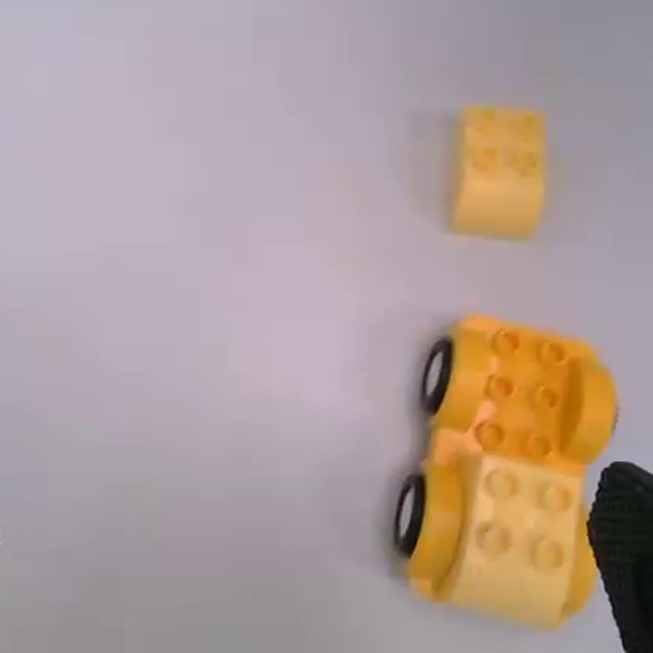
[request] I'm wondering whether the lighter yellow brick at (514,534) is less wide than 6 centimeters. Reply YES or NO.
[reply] YES
